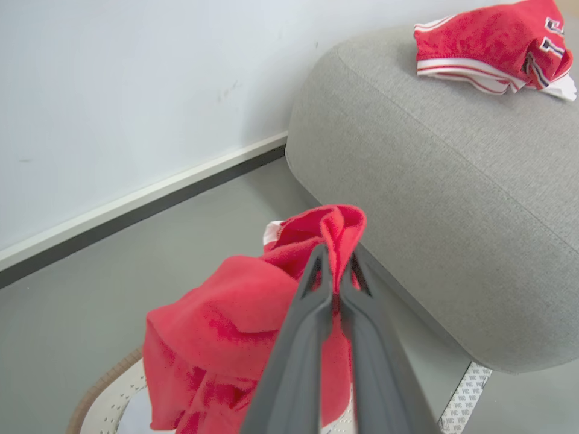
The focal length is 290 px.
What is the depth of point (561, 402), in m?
0.574
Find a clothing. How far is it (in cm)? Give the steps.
Position in the image: (493, 47)
Edge pixels: (418, 50), (568, 50)
Size in pixels = 568 − 418 = 150 px
True size ≈ 16.9 cm
Depth = focal length × true size / size in pixels = 290 × 16.9 / 150 = 32.7 cm
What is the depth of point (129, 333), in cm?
44.7
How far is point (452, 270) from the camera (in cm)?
40.3
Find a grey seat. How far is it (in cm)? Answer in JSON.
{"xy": [509, 185], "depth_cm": 34.2}
